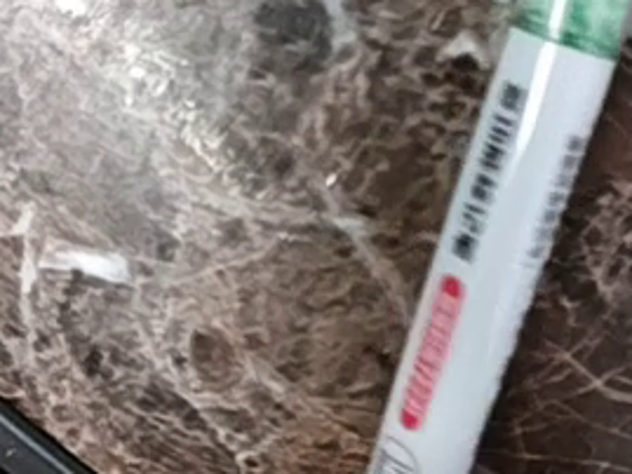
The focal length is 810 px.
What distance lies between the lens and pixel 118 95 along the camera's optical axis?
0.088 metres

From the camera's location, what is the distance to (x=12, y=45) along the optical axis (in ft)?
0.286

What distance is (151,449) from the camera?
10.4 cm

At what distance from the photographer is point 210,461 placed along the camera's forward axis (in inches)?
4.10

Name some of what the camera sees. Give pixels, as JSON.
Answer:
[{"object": "clear pen", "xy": [518, 200]}]

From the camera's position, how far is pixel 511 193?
2.96 inches

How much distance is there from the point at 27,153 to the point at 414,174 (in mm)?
46

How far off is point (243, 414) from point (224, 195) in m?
0.029

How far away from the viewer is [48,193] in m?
0.093

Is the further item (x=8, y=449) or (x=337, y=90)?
(x=8, y=449)

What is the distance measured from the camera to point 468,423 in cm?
8.5

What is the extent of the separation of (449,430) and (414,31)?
0.141 ft

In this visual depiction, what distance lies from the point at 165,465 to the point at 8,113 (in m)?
0.050

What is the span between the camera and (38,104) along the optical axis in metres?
0.089

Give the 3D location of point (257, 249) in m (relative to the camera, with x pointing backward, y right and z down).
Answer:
(-0.093, -0.007, 0.001)

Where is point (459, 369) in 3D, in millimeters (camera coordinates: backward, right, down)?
(-82, 15, 14)

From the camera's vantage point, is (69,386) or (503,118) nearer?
(503,118)
